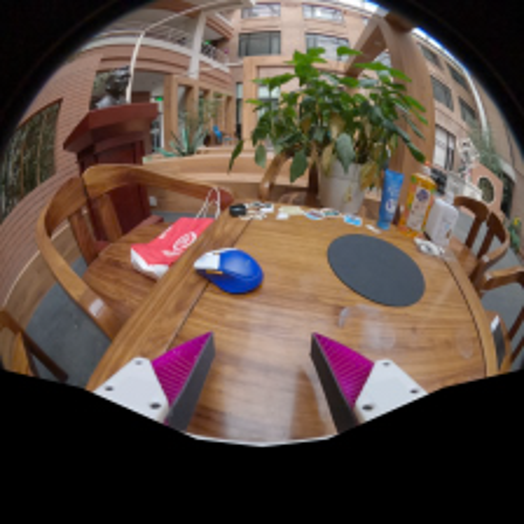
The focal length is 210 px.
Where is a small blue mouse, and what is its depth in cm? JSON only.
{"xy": [232, 270], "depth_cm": 27.2}
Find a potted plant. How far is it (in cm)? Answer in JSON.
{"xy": [347, 127], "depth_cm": 74.5}
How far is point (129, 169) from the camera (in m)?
0.698
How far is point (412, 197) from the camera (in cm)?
40.1
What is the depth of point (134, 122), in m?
0.924
